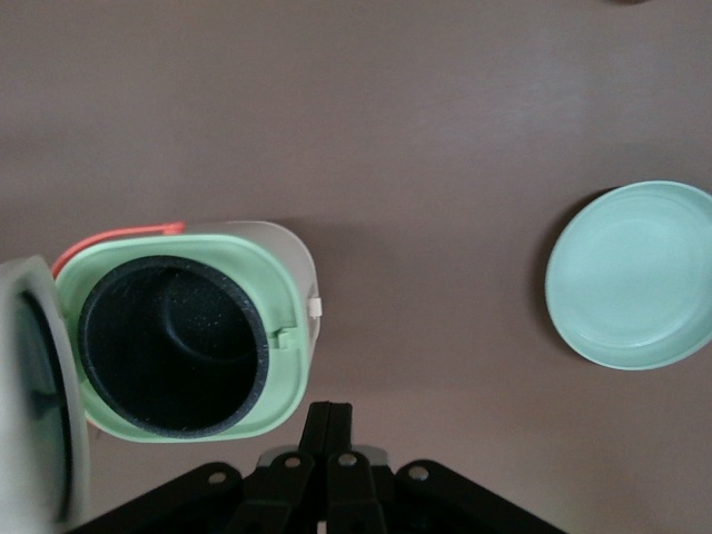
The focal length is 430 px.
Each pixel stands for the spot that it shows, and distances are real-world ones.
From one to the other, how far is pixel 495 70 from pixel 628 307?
0.945ft

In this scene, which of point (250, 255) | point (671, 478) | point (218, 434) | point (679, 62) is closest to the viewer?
point (250, 255)

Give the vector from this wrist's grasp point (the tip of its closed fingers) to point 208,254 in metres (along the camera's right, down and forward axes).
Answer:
(-0.094, -0.063, 0.136)

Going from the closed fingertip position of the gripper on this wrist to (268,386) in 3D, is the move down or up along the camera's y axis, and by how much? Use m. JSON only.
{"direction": "down", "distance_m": 0.032}

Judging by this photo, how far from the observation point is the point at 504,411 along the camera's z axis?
19.62 inches

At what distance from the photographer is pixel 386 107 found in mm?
433

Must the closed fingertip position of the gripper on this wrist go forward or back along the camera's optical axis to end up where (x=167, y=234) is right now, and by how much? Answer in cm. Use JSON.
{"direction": "forward", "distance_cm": 14.0}

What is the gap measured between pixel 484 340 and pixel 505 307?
45 mm

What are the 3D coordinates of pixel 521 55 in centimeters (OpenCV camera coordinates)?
(15.8, -21.0, 41.9)

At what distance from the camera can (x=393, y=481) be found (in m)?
0.11

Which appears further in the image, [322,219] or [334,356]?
[334,356]

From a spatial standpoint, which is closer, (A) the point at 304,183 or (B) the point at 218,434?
(B) the point at 218,434

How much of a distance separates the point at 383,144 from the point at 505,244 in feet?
0.55

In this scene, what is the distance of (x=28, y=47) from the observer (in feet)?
1.41

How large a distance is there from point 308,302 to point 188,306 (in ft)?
0.38

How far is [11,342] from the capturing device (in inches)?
9.78

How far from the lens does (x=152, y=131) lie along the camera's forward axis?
1.457 ft

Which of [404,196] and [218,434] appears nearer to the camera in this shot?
[218,434]

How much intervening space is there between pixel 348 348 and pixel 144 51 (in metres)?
0.38

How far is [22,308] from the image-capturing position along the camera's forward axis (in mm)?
260

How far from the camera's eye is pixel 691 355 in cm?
47.8

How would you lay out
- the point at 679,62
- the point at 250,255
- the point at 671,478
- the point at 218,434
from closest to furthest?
the point at 250,255, the point at 218,434, the point at 679,62, the point at 671,478

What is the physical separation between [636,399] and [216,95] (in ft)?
1.88

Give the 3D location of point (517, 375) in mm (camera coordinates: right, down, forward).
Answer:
(179, 123, 489)

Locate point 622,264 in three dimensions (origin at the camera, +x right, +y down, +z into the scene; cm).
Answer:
(27.7, -0.4, 45.1)

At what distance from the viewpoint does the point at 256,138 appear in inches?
17.43

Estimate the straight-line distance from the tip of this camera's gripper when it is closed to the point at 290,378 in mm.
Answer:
171
